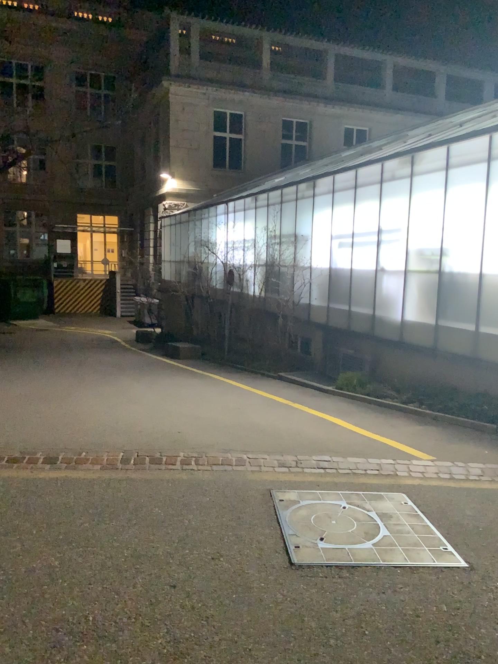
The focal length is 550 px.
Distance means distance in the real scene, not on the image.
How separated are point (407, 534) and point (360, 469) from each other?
110 cm

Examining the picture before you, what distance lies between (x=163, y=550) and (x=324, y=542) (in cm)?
101

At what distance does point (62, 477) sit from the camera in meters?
4.36

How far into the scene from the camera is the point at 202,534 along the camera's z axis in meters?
3.55

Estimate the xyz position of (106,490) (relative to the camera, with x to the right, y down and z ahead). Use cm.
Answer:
(-107, 125, 417)

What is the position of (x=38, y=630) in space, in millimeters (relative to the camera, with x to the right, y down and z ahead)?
(-967, 1414, 2547)

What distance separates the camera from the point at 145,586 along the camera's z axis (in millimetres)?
2941

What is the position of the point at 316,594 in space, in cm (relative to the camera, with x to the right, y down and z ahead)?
(37, 144, 294)

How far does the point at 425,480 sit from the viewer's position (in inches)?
181

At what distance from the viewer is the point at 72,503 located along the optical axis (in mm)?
3912

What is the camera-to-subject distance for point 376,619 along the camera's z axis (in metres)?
2.76

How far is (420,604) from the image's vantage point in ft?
9.53

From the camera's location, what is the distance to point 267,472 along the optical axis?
4.67m

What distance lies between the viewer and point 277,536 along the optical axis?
3555 mm
